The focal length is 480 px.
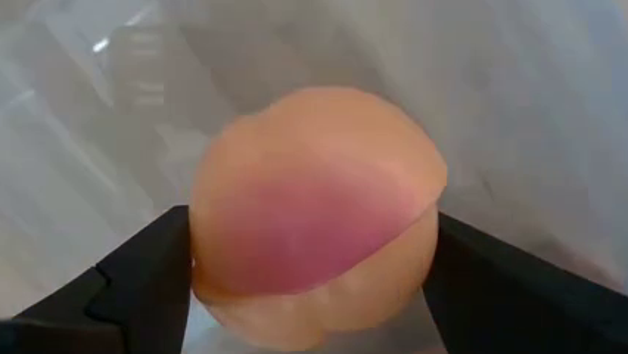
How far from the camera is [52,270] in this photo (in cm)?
16.2

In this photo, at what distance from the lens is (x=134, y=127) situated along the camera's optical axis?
5.71 inches

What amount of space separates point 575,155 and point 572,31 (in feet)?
0.13

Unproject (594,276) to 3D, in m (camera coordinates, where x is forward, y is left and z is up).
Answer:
(0.189, -0.101, -0.036)

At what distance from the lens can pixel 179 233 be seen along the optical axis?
0.09 meters

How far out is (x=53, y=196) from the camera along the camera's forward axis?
151mm

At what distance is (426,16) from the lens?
0.14m

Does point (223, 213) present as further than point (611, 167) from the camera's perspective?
No

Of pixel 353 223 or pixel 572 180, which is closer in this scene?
pixel 353 223

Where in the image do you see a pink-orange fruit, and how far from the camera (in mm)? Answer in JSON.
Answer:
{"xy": [319, 211], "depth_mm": 91}

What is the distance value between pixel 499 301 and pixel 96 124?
12.1cm

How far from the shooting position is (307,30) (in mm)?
139

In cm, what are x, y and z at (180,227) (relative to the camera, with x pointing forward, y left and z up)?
(9.0, 2.6, -1.0)

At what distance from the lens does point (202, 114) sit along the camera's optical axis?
0.478ft

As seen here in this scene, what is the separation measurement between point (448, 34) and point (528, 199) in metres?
0.06

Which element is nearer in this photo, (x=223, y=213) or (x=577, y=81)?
(x=223, y=213)

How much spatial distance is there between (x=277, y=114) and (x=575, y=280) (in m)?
0.06

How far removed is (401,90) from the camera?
15.0 centimetres
